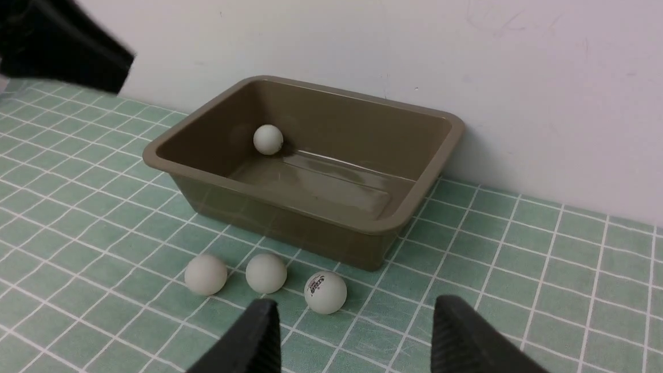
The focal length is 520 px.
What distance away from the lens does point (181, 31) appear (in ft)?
2.42

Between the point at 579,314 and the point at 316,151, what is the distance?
38.0 centimetres

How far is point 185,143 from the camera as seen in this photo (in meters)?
0.60

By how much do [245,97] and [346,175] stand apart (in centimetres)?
16.4

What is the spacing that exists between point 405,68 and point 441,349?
1.742 feet

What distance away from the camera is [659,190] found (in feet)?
1.81

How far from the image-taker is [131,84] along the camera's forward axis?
0.87 metres

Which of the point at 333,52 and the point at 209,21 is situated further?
the point at 209,21

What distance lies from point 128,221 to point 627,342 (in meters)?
0.55

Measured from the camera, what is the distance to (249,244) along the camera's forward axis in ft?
1.92

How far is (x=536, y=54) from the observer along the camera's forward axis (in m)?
0.53

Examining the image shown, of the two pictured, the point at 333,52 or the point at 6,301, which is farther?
the point at 333,52

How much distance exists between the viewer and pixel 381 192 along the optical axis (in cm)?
64.0

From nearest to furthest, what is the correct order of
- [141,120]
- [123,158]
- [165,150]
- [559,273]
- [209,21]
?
[559,273] < [165,150] < [209,21] < [123,158] < [141,120]

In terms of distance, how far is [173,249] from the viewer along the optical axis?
0.59 m

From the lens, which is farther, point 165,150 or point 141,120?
point 141,120

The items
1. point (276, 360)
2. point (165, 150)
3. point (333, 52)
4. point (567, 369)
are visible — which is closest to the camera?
point (276, 360)

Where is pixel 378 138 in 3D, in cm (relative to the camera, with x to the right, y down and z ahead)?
(5.9, -6.0, 65.3)

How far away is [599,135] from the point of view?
0.55 meters

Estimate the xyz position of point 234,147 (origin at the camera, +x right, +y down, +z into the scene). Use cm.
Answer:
(-12.6, -5.0, 67.5)

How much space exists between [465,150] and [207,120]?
1.032ft

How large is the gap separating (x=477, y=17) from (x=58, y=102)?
0.74 m

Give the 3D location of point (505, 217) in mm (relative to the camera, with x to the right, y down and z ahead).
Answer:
(203, 36, 600)
